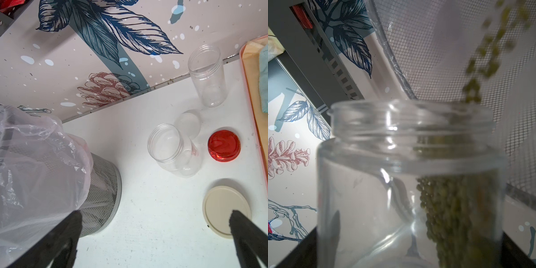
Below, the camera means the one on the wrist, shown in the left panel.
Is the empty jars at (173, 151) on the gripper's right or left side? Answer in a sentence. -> The answer is right.
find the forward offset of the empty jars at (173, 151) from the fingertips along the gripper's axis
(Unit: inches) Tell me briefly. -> 6 inches or so.
